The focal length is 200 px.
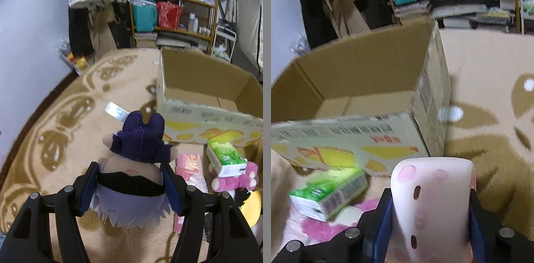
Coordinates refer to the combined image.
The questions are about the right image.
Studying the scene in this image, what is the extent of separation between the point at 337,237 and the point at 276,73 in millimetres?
1355

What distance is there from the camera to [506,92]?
254 mm

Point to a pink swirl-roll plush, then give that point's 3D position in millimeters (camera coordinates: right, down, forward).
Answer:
[430,217], at (13, 43, 94)

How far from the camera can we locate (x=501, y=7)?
83.4 cm

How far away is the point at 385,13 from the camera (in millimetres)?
1104

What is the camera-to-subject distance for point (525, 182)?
0.567 ft

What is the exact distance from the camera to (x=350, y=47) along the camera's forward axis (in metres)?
0.261

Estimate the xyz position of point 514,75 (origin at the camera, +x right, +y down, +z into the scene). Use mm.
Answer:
(170, -90, 273)

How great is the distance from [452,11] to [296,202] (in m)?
1.102

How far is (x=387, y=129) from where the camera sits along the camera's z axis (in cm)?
15.1

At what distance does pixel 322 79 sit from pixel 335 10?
0.925 meters

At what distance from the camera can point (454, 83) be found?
0.303 m

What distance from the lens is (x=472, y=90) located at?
0.279 m

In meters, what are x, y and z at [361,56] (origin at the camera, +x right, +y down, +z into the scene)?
(-0.060, -0.105, 0.270)

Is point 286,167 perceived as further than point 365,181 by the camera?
Yes

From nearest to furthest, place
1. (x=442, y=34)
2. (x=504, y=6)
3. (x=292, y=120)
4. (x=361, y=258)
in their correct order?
(x=361, y=258)
(x=292, y=120)
(x=442, y=34)
(x=504, y=6)

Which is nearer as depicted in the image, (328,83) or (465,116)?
(465,116)

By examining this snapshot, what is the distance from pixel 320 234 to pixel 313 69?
24.9 cm
